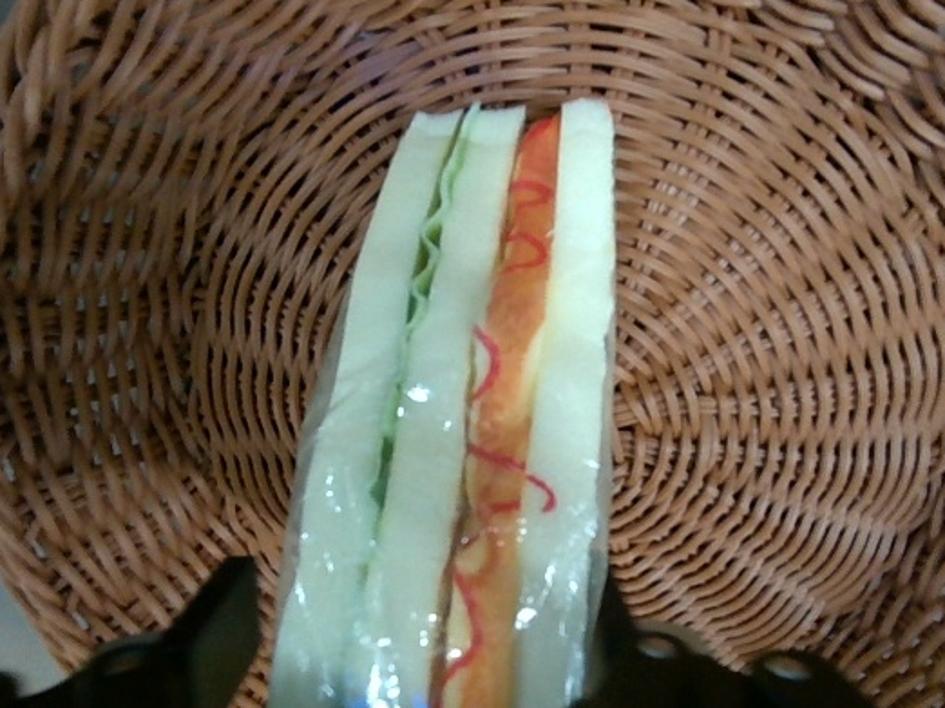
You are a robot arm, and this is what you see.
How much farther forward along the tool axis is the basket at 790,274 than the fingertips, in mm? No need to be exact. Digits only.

23

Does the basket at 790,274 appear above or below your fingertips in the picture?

above

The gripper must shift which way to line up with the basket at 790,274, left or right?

right

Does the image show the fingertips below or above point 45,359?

below

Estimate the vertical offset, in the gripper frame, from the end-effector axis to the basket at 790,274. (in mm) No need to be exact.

up by 70

